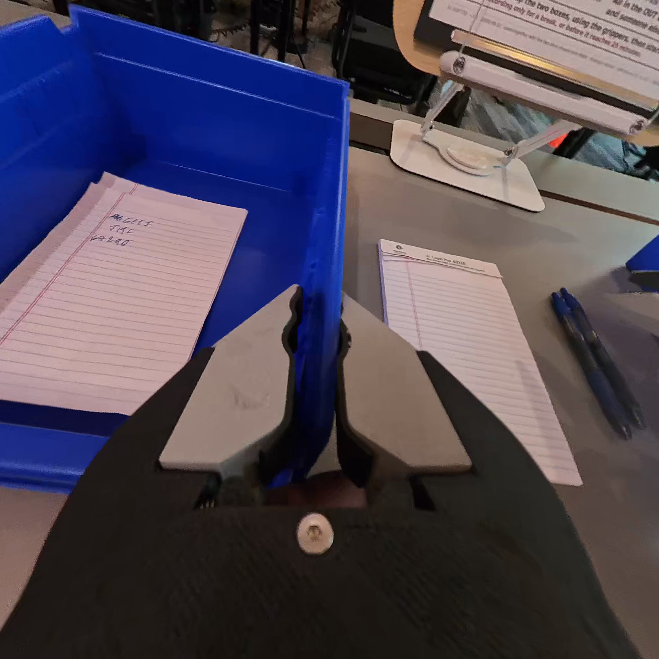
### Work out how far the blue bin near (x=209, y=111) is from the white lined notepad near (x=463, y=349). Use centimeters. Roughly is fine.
About 29 centimeters.

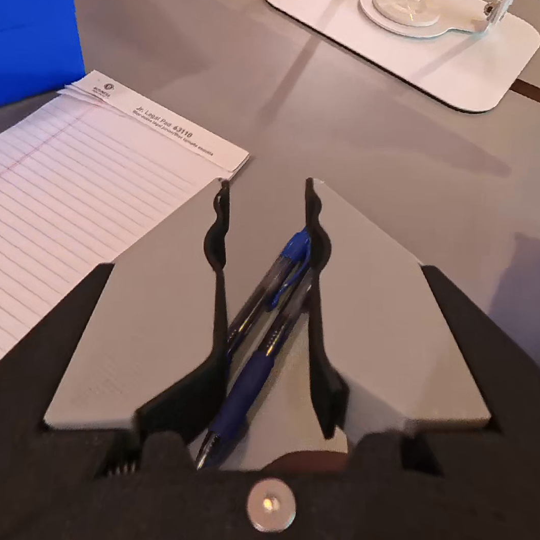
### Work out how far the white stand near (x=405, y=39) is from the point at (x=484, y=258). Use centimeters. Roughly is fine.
About 21 centimeters.

